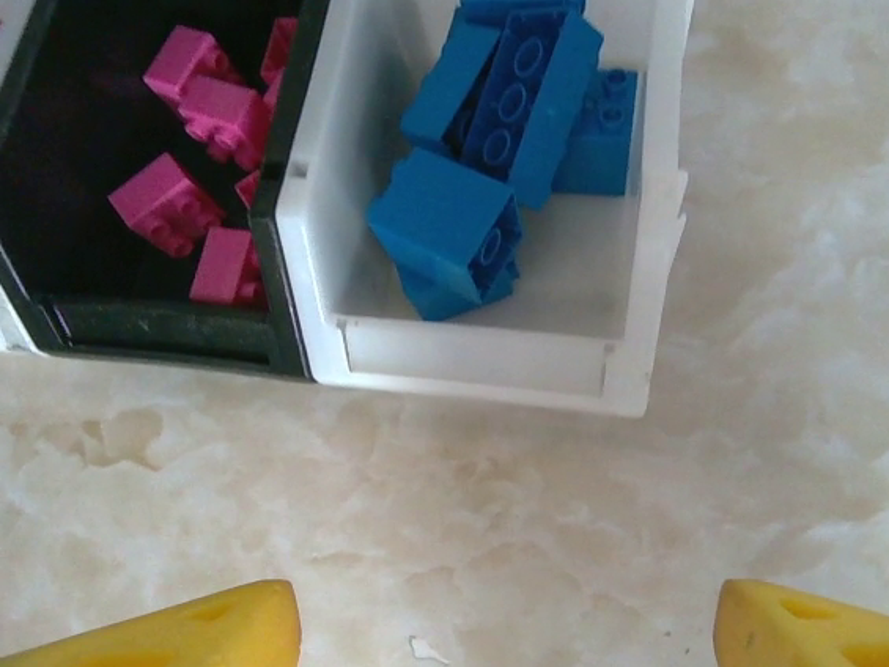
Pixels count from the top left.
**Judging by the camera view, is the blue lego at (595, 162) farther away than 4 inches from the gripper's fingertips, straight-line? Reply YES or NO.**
YES

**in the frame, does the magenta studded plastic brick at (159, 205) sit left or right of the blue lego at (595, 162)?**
left

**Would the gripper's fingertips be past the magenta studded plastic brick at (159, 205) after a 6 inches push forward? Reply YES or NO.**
NO

